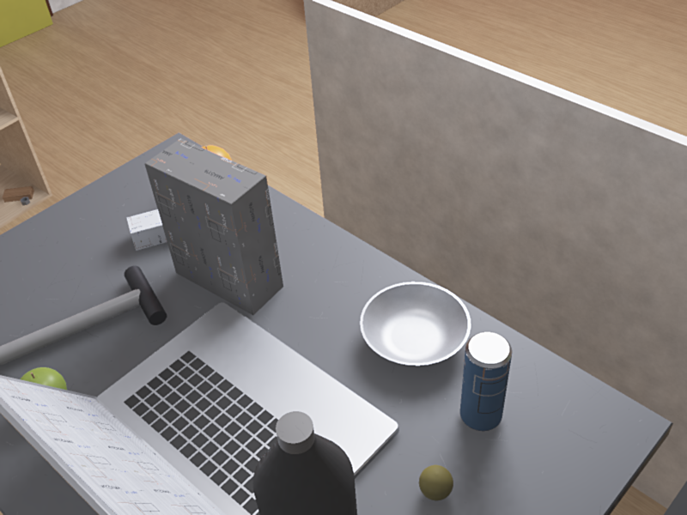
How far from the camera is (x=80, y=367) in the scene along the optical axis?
1071mm

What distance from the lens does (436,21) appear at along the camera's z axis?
3243mm

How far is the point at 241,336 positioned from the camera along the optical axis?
42.50 inches

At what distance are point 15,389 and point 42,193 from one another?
1812 mm

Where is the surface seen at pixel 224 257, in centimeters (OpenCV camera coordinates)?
(-16.4, 0.1, 107.1)

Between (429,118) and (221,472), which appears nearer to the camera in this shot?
(221,472)

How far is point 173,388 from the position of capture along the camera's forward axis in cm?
102.2

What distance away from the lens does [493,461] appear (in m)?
0.93

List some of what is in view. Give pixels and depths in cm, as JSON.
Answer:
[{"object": "hammer", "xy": [91, 318], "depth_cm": 110.8}, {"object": "ball", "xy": [435, 482], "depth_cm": 87.5}]

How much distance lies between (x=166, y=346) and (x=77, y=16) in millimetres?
2826

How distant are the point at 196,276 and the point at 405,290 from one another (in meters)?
0.31

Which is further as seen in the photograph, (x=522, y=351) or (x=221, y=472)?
(x=522, y=351)

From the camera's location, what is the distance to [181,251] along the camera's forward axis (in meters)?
1.14

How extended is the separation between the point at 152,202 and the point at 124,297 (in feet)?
0.81

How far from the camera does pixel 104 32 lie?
3336 mm

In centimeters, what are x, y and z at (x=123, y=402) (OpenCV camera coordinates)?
(-28.7, 18.9, 101.0)

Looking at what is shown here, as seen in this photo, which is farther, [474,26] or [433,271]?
[474,26]

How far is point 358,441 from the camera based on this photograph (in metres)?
0.95
